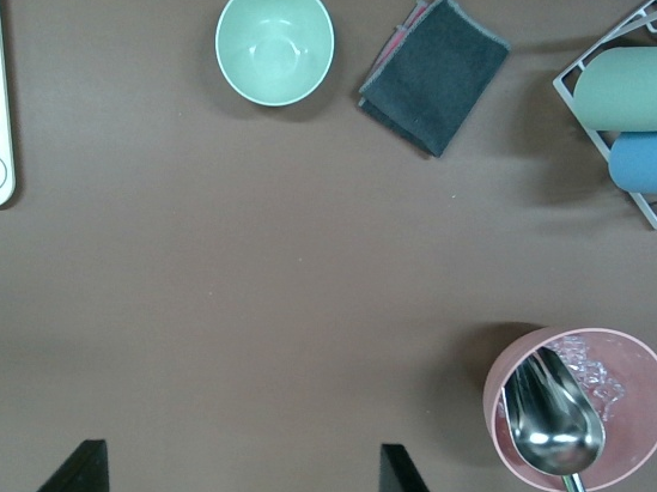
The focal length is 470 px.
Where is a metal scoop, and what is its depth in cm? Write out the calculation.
Position in the image: (552, 415)
Endpoints: (542, 471), (603, 431)
Size in pixels = √((603 - 542)² + (471 - 431)²) = 73 px
True size ≈ 7.9 cm
Depth = focal length · true size / size in pixels = 470 · 7.9 / 73 = 50.9 cm
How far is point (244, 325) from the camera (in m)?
0.574
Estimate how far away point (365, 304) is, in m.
0.567
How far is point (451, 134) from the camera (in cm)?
51.3
